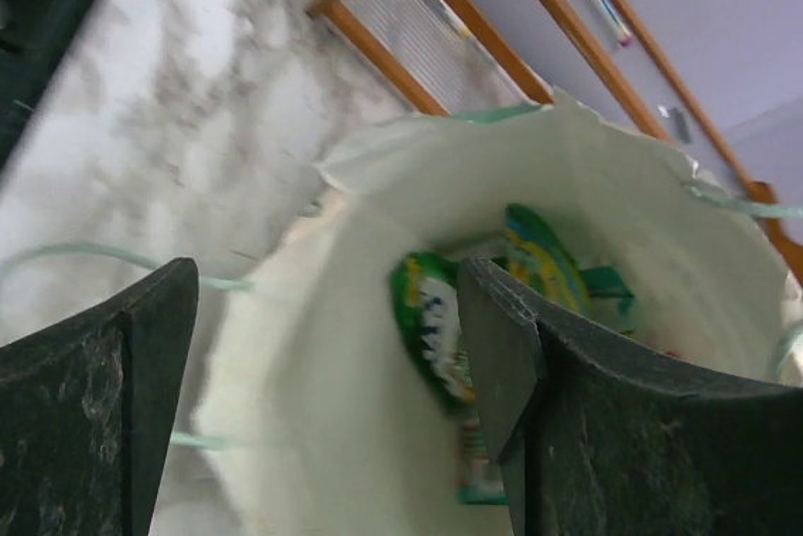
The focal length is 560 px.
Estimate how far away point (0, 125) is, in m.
0.270
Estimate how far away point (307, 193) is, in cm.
38.6
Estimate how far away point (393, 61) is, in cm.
46.3
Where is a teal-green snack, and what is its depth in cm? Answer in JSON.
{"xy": [424, 280], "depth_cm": 38.6}
